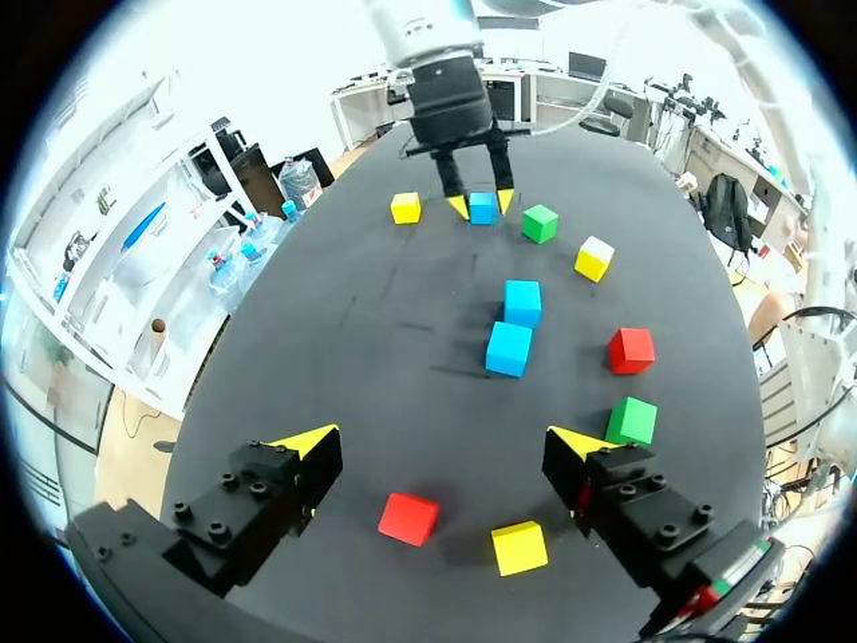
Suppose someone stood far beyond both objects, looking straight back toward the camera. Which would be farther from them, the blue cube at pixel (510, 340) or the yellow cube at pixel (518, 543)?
the yellow cube
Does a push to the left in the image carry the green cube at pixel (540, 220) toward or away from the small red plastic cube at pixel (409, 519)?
toward
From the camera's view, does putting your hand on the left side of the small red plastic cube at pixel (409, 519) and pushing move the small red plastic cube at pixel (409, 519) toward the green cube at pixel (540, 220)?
yes
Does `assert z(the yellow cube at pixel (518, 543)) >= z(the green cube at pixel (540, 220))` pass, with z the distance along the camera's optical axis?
no
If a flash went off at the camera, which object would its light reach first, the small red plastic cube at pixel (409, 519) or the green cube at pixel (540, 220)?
the small red plastic cube
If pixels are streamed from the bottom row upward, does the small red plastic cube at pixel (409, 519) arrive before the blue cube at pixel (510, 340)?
yes
